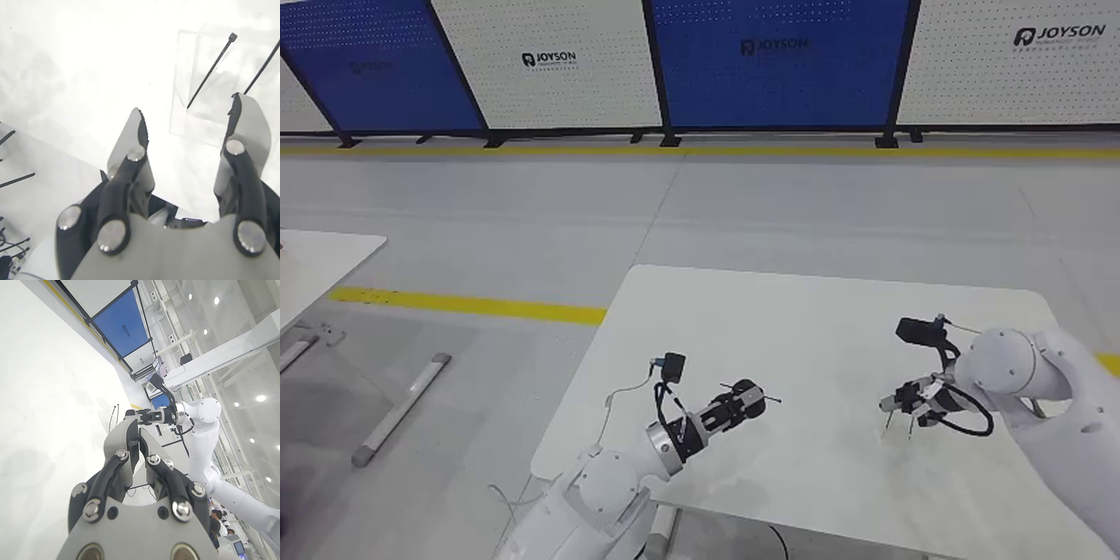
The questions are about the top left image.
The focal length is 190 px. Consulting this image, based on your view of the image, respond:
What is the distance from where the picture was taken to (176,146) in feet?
0.755

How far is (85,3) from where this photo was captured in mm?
198

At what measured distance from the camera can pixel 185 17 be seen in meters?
0.146

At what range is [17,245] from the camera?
14.401 feet

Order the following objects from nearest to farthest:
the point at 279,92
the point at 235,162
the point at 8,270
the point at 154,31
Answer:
the point at 235,162, the point at 279,92, the point at 154,31, the point at 8,270

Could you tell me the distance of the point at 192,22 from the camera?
14.5cm

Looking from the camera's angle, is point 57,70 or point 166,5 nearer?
point 166,5

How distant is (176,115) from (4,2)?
27.2cm

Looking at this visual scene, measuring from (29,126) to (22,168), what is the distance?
2537 mm

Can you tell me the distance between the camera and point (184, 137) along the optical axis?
0.706 ft

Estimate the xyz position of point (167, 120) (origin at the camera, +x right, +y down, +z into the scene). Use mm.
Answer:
(37, -24, 217)

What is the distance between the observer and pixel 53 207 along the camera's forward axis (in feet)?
9.228

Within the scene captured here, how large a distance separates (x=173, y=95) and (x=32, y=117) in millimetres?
285

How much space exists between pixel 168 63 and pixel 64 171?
2.144 m

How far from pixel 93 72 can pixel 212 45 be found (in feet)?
0.510

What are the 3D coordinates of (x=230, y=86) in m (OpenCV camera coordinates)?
(0.088, -0.051, 0.155)

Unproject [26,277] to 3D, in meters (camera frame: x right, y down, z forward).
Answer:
(-0.194, 0.247, 0.436)

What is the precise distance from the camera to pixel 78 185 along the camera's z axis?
215.7 centimetres

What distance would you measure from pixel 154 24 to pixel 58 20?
0.131 metres

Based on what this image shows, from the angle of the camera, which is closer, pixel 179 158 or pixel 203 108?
pixel 203 108

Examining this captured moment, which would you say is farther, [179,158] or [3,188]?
[3,188]

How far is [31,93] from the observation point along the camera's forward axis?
1.115 ft

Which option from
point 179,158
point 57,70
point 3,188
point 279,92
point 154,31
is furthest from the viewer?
point 3,188
